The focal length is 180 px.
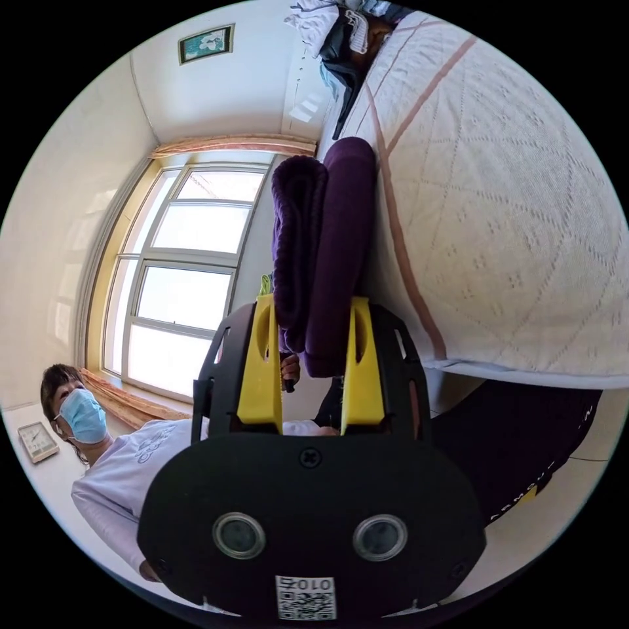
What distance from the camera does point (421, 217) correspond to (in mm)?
79

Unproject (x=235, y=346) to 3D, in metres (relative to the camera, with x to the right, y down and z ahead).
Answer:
(-0.038, 0.012, 0.081)

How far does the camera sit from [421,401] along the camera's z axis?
64 mm

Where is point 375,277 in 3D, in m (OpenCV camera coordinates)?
(0.046, -0.033, 0.134)

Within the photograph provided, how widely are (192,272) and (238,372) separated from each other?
1.787m

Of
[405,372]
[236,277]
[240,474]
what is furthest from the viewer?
[236,277]

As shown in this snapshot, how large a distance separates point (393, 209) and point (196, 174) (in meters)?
2.605

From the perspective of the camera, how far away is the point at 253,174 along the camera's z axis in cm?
159.4

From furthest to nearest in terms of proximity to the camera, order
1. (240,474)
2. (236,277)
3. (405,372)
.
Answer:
(236,277) → (405,372) → (240,474)

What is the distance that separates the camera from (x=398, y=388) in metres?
0.068

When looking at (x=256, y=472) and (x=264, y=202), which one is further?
(x=264, y=202)

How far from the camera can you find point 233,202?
4.877ft

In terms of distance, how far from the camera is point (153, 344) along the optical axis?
4.235 feet

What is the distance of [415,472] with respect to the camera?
1.54 inches

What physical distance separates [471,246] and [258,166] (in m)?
2.382

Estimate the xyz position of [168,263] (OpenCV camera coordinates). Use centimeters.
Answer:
(-138.5, -53.5, 133.7)

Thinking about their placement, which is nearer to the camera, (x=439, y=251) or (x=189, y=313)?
(x=439, y=251)

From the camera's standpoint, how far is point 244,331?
0.088 metres

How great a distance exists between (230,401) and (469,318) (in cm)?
11.1

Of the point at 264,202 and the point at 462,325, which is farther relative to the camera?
the point at 264,202

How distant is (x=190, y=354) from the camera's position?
4.452 feet

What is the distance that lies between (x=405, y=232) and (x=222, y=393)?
12.6 cm

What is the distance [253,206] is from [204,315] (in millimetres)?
1048
